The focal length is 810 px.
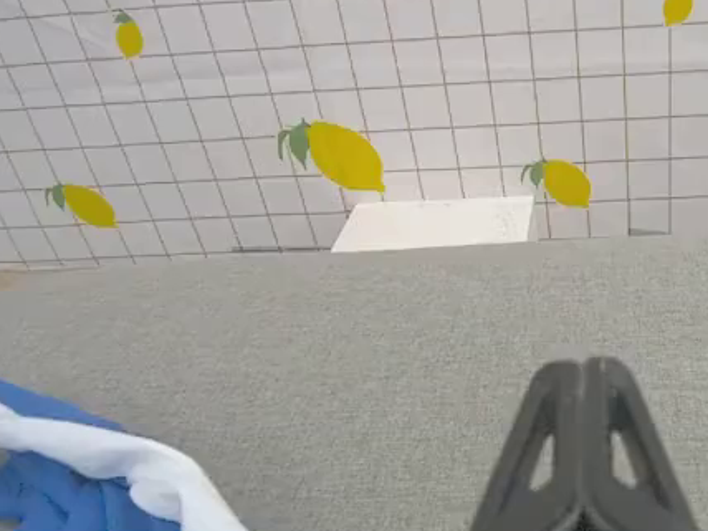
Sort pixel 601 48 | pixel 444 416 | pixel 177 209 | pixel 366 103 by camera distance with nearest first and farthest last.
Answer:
pixel 444 416 → pixel 601 48 → pixel 366 103 → pixel 177 209

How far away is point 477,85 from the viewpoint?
88.3 cm

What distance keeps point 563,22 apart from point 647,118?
138 mm

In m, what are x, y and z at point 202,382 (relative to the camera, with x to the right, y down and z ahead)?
(-0.064, 0.052, 0.378)

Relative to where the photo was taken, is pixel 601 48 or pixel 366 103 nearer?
pixel 601 48

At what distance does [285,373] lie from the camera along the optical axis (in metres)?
0.369

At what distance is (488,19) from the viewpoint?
84.4 cm

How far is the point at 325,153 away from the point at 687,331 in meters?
0.688

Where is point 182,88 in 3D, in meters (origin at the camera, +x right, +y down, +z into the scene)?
(-0.180, -0.194, 0.976)

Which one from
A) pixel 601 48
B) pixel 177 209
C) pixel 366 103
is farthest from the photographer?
pixel 177 209

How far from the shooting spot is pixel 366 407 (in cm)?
33.3

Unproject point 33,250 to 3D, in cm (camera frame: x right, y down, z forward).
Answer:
(-39.6, -1.6, 115.4)

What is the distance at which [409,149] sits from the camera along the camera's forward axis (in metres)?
0.945

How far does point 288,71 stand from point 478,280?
0.580 m

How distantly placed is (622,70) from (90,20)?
564mm

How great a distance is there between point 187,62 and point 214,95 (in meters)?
0.042

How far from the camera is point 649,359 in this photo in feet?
1.036

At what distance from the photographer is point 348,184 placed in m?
0.989

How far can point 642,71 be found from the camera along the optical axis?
0.826 m

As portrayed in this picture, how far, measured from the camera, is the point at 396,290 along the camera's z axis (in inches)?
16.38

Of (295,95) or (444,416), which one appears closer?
(444,416)

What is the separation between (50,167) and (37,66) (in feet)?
0.413
